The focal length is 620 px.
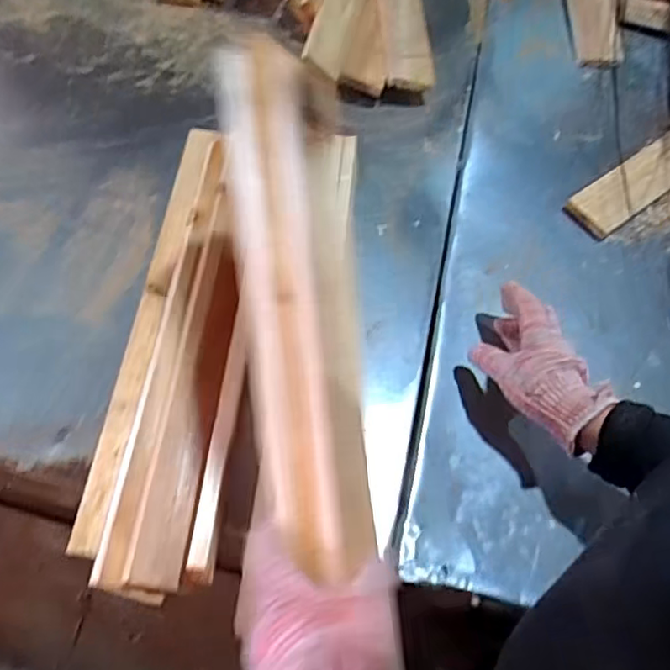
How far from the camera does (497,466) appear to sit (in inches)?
23.92

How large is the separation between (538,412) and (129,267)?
0.456m

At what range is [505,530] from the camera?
0.581 metres

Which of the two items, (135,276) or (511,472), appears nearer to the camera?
(511,472)

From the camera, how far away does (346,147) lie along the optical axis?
69.6cm

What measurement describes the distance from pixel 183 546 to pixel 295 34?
0.698m

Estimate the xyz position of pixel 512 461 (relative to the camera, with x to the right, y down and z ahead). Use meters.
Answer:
(0.169, 0.120, 0.610)

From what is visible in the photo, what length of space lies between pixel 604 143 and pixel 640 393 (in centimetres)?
34.1

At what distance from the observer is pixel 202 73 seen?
0.814 meters

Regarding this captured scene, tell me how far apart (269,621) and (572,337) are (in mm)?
454

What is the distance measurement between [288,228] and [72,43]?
24.46 inches

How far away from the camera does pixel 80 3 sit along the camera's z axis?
882mm

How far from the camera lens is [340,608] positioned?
35.5 cm

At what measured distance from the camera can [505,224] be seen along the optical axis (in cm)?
73.7

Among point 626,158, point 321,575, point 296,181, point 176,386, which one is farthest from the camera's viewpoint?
point 626,158

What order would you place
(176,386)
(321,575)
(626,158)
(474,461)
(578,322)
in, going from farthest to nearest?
(626,158) > (578,322) > (474,461) > (176,386) > (321,575)

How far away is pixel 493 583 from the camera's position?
554 millimetres

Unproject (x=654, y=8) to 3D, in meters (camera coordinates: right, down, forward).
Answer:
(0.467, -0.479, 0.922)

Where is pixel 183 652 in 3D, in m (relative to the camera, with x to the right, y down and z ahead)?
(-0.261, 0.544, 1.070)

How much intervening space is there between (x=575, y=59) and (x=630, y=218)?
26.2 centimetres

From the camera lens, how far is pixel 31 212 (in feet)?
2.251

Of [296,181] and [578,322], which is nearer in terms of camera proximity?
[296,181]

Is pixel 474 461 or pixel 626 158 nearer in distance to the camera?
pixel 474 461
